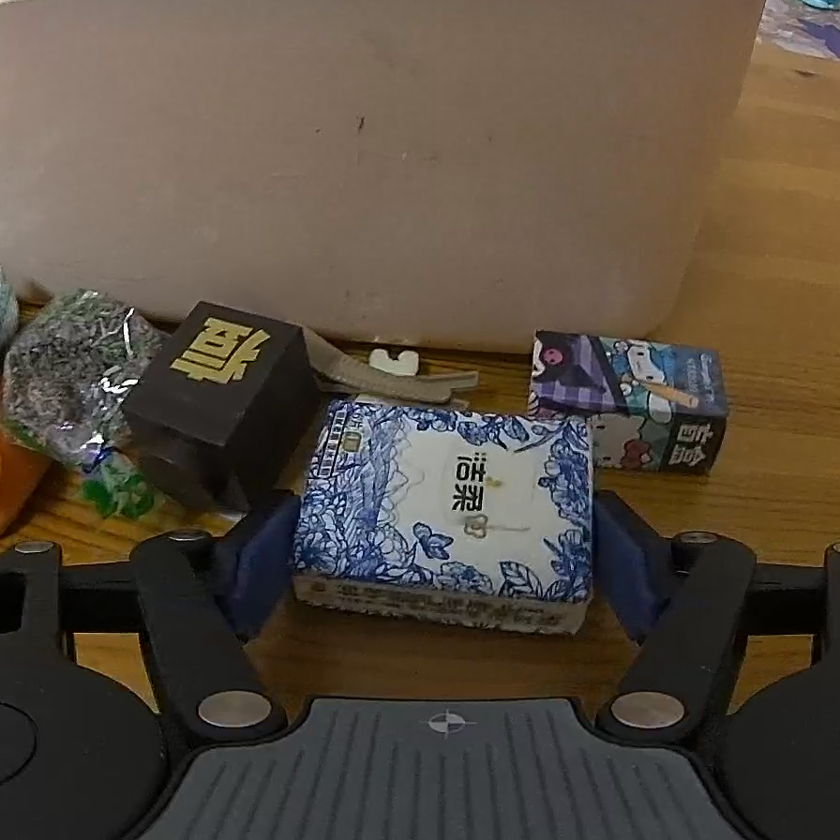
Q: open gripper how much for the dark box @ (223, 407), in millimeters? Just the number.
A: 42
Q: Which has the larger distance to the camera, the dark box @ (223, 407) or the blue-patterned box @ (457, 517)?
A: dark box
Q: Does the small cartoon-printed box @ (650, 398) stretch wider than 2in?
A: no
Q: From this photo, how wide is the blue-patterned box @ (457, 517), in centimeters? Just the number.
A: 5.5
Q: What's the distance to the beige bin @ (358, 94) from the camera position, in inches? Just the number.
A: 5.2
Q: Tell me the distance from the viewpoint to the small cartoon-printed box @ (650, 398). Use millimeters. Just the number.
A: 163
